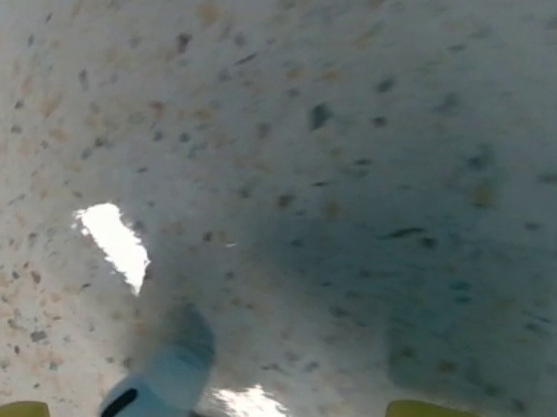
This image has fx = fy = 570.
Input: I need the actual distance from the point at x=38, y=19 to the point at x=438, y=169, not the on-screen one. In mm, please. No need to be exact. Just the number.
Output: 78
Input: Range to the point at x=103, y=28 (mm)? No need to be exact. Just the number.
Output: 103
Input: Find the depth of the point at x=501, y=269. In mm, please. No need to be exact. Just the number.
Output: 99
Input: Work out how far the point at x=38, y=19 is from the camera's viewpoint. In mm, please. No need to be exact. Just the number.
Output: 104
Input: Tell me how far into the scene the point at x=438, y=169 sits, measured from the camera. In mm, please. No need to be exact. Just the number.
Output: 98
